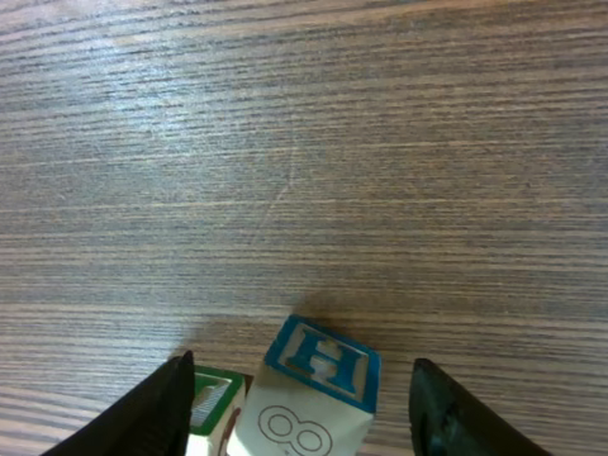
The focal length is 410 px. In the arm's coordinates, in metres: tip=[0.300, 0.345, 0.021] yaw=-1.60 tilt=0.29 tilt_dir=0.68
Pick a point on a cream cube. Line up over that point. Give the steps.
Cream cube: at (309, 409)
Spot straight below the gripper: (307, 359)
Gap right in the image ~ 0.002 m
Gap up in the image ~ -0.009 m
Image right, in the arm's axes = (cos(yaw), sin(yaw)) = (cos(-1.60), sin(-1.60)) = (-0.029, -1.000)
Image up, in the arm's axes = (-sin(yaw), cos(yaw)) = (1.000, -0.029)
Move = gap right * image right + gap up * image up = 0.002 * (-0.029, -1.000) + (-0.009) * (1.000, -0.029) = (-0.009, -0.002) m
Target = tip + move = (0.300, 0.345) + (-0.009, -0.002) = (0.291, 0.343) m
Distance to move = sqrt((-0.009)**2 + (-0.002)**2) = 0.009 m
Already lined up (within 0.02 m)? 0.009 < 0.02, so yes
